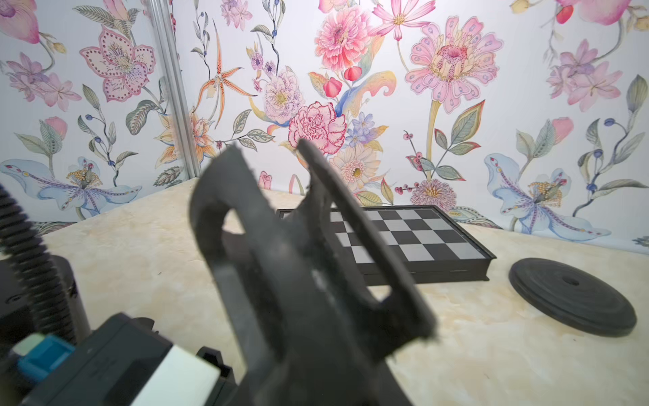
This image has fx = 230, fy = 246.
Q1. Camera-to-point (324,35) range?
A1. 48.5 cm.

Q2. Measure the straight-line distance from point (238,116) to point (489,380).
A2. 66.3 cm.

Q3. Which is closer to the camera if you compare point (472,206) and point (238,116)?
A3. Point (472,206).

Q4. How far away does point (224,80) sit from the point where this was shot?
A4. 60.5 cm.

